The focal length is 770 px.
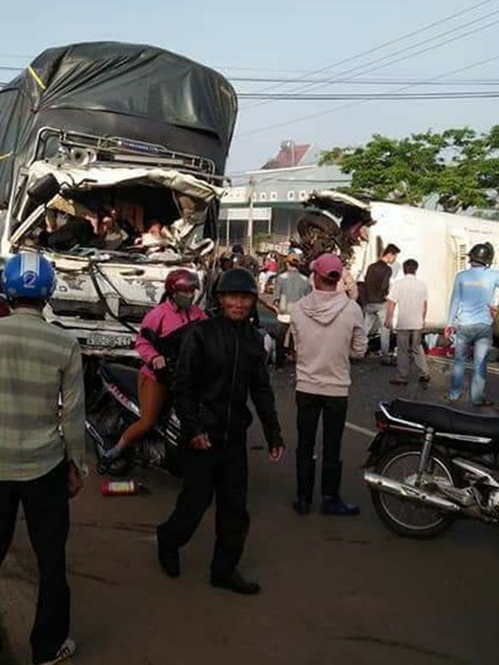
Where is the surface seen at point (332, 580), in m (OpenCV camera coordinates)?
(0.48, 1.43, 4.45)

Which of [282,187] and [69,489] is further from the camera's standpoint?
[282,187]

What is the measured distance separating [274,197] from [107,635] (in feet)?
113

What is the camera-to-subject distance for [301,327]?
5439mm

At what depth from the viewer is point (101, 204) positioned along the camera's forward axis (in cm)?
1094

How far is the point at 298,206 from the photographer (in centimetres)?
3551

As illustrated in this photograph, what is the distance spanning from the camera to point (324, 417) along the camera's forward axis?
5484mm

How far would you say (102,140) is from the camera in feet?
31.5

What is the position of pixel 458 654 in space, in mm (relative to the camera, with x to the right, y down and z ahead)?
(998, 1541, 3703)

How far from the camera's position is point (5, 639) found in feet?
11.9

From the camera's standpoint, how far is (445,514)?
16.5 feet

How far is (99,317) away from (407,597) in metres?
5.57

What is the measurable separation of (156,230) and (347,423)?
12.6ft

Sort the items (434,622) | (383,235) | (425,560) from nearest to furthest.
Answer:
(434,622) < (425,560) < (383,235)

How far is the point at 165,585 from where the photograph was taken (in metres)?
4.28

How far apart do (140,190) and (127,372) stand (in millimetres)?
5547

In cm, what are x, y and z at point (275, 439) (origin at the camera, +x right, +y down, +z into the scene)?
(15, 63, 452)

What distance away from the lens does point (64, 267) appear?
873 centimetres

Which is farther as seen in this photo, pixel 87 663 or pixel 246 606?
pixel 246 606

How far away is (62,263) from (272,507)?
437 cm

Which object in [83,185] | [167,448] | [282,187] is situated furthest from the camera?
[282,187]

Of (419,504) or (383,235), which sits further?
(383,235)

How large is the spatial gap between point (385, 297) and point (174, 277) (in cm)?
718
